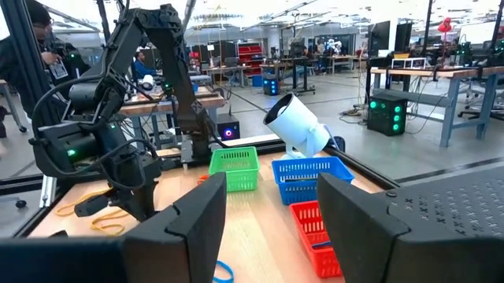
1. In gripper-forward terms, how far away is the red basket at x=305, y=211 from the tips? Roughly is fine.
~255 mm
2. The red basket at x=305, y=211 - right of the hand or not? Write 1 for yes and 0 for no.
1
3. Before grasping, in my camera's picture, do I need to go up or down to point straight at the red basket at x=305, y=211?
Down
